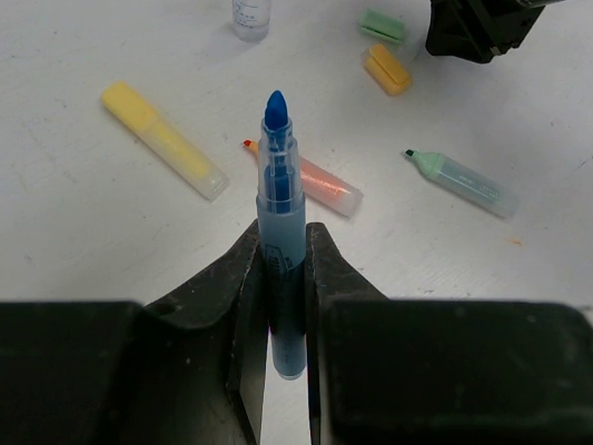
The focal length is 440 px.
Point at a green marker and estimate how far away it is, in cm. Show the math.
Pixel: (437, 167)
Edge pixels: (407, 152), (516, 209)
Size in pixels = √((516 − 407)² + (209 − 152)²) = 123 px
Real size ≈ 10.6 cm
Depth = focal length × real size / size in pixels = 440 × 10.6 / 123 = 37.9 cm
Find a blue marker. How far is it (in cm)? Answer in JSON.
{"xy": [282, 197], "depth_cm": 9.6}
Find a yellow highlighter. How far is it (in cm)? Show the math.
Pixel: (122, 100)
Edge pixels: (109, 88), (221, 192)
Size in pixels = √((221 − 109)² + (192 − 88)²) = 153 px
Real size ≈ 11.7 cm
Depth = focal length × real size / size in pixels = 440 × 11.7 / 153 = 33.6 cm
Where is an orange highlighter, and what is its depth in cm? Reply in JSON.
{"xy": [323, 186], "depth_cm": 34.4}
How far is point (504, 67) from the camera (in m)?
0.41
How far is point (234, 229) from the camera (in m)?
0.34
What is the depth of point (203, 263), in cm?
32.4
